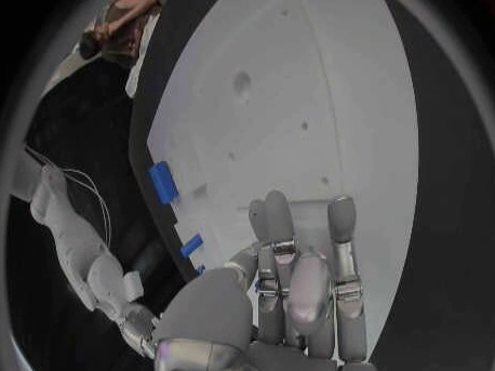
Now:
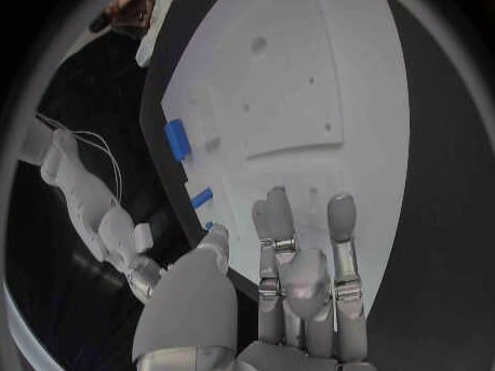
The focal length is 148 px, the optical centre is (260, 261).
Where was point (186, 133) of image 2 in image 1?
[173, 176]
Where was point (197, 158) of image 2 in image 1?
[185, 203]
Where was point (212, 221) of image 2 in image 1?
[203, 265]
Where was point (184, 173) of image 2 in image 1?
[174, 215]
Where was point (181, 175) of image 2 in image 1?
[171, 217]
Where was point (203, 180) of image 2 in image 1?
[193, 226]
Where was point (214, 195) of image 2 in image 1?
[204, 241]
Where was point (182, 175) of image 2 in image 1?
[172, 217]
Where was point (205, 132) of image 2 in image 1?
[191, 180]
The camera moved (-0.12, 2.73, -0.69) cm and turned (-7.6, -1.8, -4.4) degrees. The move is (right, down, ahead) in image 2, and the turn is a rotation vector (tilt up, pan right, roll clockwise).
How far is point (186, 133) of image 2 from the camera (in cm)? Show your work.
In image 1: (173, 176)
Lens distortion: too large to triangulate
Depth by eye: about 20.7 cm
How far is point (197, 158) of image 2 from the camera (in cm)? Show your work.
In image 1: (185, 203)
Lens distortion: too large to triangulate
Depth by eye: about 22.3 cm
